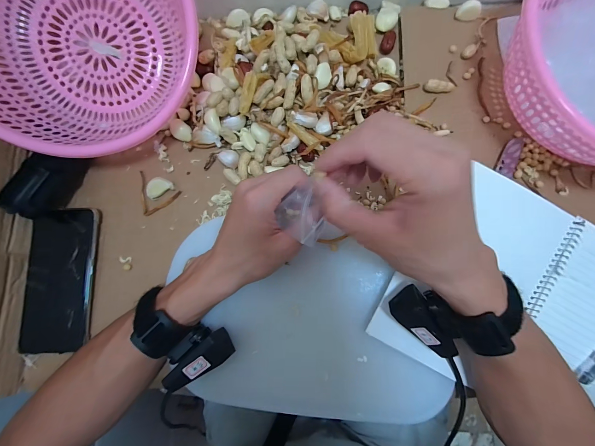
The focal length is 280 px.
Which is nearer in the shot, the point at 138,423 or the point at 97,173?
the point at 97,173

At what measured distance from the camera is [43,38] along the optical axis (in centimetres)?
33.7

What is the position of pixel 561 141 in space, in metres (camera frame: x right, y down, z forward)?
(0.263, -0.081, 0.279)

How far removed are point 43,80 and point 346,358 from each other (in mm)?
495

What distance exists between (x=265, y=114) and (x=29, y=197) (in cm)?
29.3

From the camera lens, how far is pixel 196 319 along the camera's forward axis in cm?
28.4

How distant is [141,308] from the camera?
27.4 cm

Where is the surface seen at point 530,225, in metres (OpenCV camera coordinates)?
(0.249, 0.003, 0.299)

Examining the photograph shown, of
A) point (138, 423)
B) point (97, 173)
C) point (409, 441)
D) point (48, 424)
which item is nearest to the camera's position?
point (48, 424)

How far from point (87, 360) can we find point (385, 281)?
0.302 meters

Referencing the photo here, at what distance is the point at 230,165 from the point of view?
34.1 centimetres

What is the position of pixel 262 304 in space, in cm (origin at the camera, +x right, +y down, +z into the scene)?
(-3.9, 9.0, 31.0)

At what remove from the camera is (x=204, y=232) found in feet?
1.097

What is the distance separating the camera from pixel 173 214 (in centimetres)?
34.6

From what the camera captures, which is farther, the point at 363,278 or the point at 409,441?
the point at 409,441

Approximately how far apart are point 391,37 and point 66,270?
48.2 centimetres

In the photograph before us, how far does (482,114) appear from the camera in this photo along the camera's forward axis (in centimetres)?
33.8

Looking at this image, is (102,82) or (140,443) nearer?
(102,82)

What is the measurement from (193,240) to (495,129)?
0.383m

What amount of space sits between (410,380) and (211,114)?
1.199ft

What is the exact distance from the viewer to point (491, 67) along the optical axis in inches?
13.58

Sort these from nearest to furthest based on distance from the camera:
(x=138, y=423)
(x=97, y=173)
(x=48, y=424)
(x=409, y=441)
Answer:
(x=48, y=424) → (x=97, y=173) → (x=409, y=441) → (x=138, y=423)

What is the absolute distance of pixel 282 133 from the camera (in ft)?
1.102
